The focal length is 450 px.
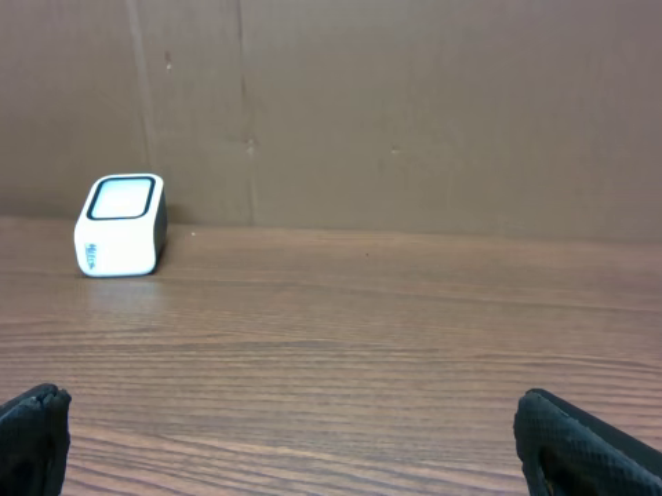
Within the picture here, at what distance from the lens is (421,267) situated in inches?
21.31

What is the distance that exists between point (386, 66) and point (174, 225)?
0.369m

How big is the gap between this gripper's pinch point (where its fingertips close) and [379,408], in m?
0.263

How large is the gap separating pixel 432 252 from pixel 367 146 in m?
0.161

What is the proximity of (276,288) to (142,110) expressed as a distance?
0.322m

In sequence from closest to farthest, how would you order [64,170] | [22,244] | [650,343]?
[650,343]
[22,244]
[64,170]

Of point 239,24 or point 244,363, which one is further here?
point 239,24

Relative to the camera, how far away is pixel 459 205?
613 mm

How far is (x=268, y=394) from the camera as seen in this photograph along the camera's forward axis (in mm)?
348

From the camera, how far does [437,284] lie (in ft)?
1.656

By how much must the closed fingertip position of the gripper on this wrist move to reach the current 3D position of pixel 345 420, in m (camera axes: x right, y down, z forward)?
(0.017, 0.092, 0.233)

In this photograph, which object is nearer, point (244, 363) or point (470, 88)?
point (244, 363)

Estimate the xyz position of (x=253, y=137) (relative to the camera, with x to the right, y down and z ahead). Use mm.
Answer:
(-105, -149, 596)

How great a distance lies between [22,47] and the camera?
57.3 cm

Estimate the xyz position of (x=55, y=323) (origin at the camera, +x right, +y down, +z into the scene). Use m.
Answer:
(-0.273, 0.075, 0.425)

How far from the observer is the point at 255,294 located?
0.483 meters

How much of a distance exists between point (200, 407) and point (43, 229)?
0.465 metres

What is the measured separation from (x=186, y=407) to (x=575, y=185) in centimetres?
53.1

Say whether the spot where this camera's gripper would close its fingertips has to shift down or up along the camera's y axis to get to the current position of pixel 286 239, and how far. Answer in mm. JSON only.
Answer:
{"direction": "up", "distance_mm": 47}

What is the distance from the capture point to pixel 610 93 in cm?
54.0

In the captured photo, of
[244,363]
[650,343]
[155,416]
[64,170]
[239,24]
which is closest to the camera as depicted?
[155,416]

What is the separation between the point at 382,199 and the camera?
61.8 centimetres

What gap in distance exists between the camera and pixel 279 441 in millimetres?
309

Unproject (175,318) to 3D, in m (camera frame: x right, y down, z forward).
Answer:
(-0.155, 0.071, 0.437)

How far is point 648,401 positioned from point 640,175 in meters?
0.336

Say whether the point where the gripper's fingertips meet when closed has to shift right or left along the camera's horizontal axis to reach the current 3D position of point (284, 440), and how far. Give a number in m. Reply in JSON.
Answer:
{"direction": "left", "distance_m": 0.026}

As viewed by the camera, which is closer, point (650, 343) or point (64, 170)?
point (650, 343)
